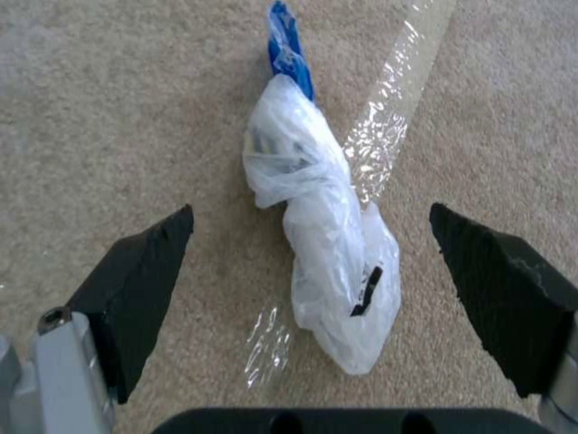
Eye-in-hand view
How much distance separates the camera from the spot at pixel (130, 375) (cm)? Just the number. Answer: 7.7
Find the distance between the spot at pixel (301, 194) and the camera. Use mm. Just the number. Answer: 156
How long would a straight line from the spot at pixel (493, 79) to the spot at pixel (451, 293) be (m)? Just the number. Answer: 0.192
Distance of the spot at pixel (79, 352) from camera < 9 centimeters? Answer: yes
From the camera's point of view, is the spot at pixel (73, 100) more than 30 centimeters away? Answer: no
